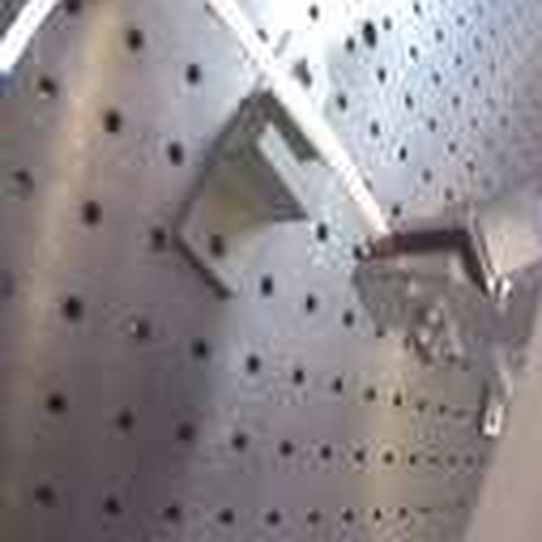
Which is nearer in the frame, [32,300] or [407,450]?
[32,300]

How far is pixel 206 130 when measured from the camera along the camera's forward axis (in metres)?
0.17

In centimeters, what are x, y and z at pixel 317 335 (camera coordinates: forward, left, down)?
(20.0, -2.1, 2.2)

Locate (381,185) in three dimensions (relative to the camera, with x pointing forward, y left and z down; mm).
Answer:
(224, -57, -33)

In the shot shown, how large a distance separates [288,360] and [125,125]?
98 millimetres

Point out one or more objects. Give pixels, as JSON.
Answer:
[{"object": "cable", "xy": [330, 151]}]

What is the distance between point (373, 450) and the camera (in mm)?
226

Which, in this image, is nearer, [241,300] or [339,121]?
[241,300]

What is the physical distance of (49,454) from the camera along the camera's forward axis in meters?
0.13

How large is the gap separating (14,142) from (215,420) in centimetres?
10.5

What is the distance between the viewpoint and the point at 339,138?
0.673 ft

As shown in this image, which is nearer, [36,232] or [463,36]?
[36,232]

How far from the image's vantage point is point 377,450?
0.747 ft

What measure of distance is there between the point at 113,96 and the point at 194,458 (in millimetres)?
104

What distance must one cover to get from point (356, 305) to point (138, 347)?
0.355 ft

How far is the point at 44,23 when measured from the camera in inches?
5.01

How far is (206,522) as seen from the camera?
0.17 metres

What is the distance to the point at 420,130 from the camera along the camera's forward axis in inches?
9.58
